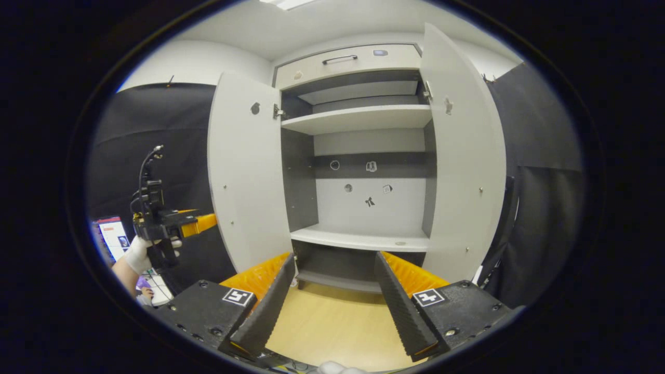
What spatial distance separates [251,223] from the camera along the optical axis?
429 mm

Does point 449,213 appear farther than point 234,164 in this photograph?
No

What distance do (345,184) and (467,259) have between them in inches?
26.64

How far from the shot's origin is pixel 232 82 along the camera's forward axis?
313mm

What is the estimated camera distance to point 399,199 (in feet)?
2.38

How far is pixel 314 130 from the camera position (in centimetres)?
62.2

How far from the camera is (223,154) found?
1.149 feet

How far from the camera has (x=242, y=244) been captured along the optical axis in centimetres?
40.4

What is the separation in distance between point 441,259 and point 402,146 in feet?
1.84

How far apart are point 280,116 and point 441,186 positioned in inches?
20.89

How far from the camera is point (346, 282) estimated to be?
0.59 metres

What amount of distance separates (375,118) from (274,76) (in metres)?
0.43

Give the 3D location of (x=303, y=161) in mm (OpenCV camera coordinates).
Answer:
(-128, -145, 696)

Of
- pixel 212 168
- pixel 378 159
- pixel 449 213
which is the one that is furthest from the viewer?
pixel 378 159

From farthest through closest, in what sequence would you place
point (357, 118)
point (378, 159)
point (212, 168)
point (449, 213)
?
point (378, 159) > point (357, 118) > point (212, 168) > point (449, 213)

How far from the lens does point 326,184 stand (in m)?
0.83

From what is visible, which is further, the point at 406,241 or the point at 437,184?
the point at 406,241

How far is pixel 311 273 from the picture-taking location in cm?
65.5

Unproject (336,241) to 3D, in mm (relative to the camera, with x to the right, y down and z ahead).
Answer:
(11, 189, 525)

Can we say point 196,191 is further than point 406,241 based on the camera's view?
Yes

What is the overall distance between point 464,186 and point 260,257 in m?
0.56

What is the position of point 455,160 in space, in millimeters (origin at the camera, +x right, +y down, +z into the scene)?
(210, -60, 229)

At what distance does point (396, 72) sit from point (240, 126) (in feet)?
1.59
